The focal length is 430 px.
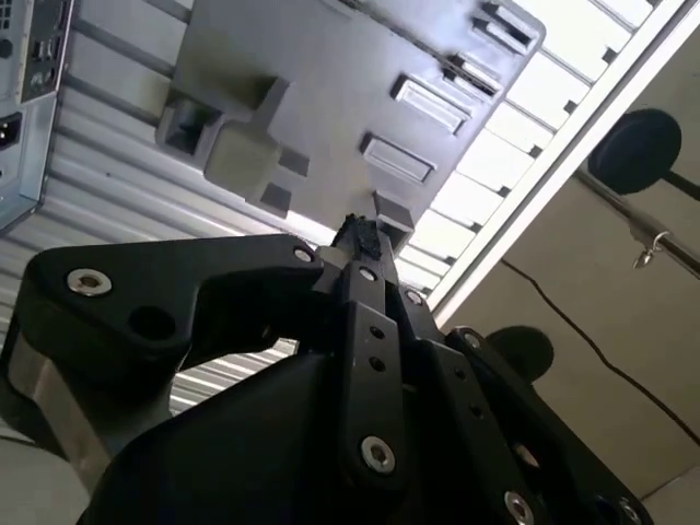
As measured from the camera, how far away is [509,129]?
33.7 cm

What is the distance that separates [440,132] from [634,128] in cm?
104.1

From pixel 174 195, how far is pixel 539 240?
119.3 cm

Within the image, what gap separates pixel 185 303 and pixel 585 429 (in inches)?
88.36

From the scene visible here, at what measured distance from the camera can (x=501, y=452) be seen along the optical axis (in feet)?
0.24

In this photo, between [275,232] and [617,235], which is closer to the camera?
[275,232]

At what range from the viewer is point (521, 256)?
133.5 centimetres

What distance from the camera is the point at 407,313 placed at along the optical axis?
114mm

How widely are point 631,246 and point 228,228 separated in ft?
4.58

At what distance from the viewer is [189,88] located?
1.006 ft

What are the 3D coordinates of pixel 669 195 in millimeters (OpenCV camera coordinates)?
(939, -194, 1252)

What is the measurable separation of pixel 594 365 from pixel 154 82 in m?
1.82

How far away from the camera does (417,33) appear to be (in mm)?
290

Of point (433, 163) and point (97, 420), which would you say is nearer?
point (97, 420)

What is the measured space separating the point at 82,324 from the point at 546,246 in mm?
1418

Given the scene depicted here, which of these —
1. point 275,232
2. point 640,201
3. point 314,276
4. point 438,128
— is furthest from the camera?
point 640,201

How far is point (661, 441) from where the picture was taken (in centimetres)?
198.8

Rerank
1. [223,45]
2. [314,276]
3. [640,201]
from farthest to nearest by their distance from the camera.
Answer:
1. [640,201]
2. [223,45]
3. [314,276]

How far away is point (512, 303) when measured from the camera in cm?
144.3

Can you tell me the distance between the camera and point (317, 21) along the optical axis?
28.4cm

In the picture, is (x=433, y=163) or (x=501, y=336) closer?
(x=433, y=163)

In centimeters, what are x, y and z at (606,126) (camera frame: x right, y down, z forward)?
(20.2, -10.6, 33.5)

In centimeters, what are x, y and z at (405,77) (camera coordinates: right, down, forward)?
(4.0, -13.0, 30.5)
